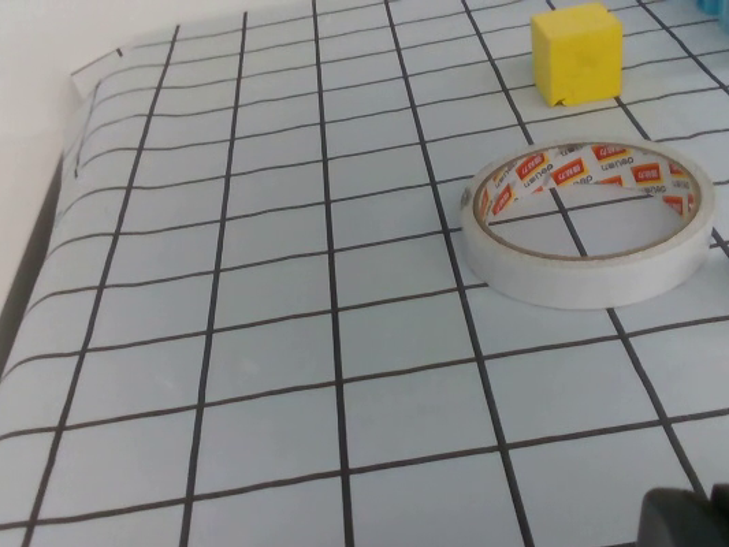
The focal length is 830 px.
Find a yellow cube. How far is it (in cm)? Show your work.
Pixel: (577, 40)
Opposite edges: (534, 54), (621, 54)
Apparent span = 621 - 534 = 87 px
True span ≈ 4.3 cm
Depth = focal length · true span / apparent span = 830 · 4.3 / 87 = 41.0 cm
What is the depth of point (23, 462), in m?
0.285
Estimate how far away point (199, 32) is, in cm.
59.8
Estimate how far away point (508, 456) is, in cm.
25.6
